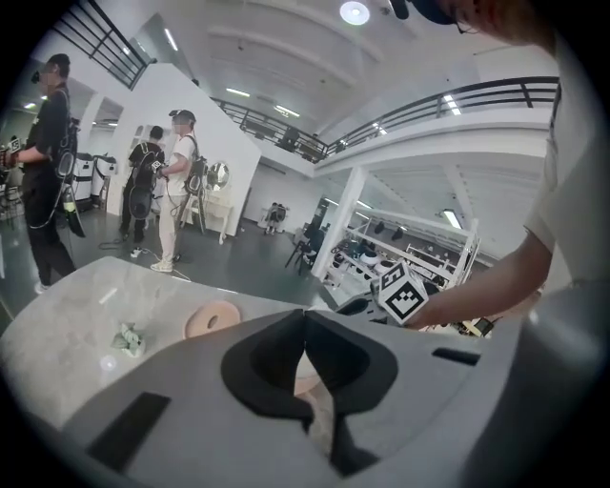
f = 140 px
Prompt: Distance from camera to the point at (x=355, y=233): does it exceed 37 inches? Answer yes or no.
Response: yes

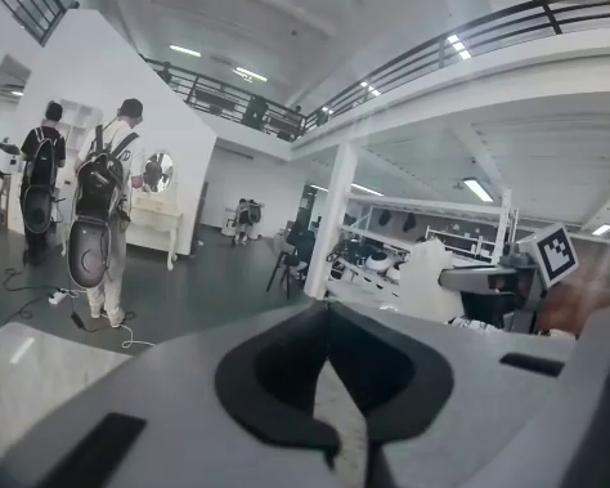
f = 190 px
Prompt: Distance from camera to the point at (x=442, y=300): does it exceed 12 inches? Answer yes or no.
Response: no

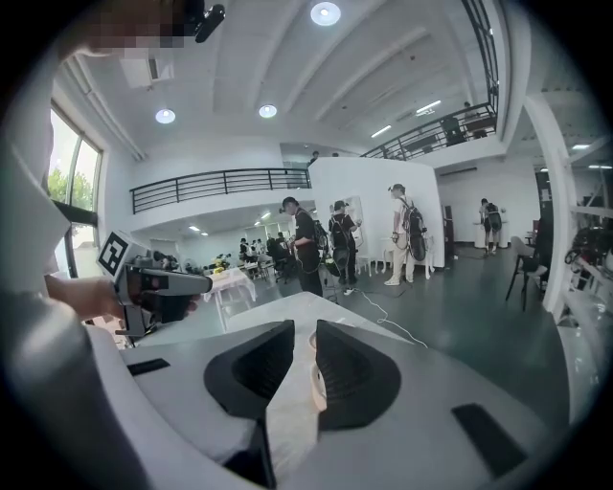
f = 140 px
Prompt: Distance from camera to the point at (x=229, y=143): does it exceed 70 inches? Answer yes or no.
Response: yes

